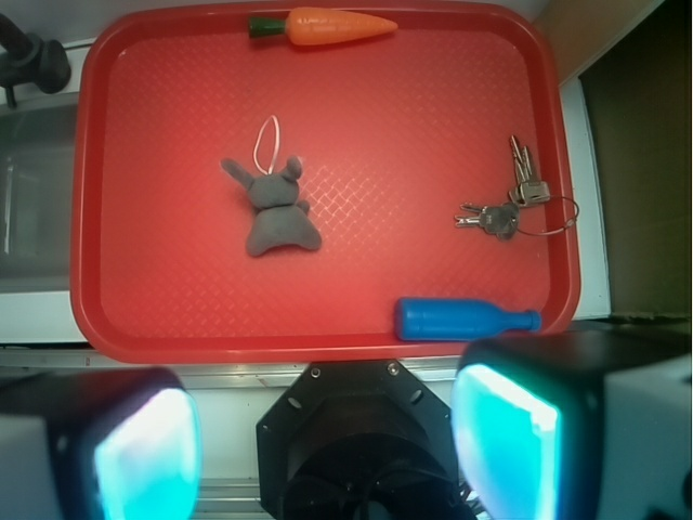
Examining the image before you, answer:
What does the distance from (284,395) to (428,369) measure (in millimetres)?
115

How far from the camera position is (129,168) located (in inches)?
11.37

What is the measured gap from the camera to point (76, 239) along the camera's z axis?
0.27 metres

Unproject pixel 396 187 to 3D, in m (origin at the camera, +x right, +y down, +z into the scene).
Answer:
(0.056, -0.064, 0.297)

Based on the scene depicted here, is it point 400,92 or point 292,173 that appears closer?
point 292,173

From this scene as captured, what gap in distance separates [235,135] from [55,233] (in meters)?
0.17

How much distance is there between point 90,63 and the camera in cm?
28.3

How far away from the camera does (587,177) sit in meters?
0.31

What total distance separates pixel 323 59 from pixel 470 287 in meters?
0.23

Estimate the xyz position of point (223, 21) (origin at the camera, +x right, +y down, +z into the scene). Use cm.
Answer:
(-9.0, -20.8, 29.2)

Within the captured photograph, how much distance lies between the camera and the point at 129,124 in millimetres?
292

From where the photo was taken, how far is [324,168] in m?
0.30

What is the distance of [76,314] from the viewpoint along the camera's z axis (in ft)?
0.87

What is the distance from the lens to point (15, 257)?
28.2 cm

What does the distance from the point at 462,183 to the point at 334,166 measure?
0.11 m

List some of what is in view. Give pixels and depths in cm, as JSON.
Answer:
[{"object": "orange toy carrot", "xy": [325, 25], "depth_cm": 28.6}, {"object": "silver keys", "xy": [511, 200], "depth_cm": 29.8}, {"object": "grey plush rabbit", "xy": [275, 206], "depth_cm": 26.5}, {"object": "blue bottle", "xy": [465, 319], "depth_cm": 26.2}, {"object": "red tray", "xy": [108, 325], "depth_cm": 27.7}]

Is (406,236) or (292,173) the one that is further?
(406,236)
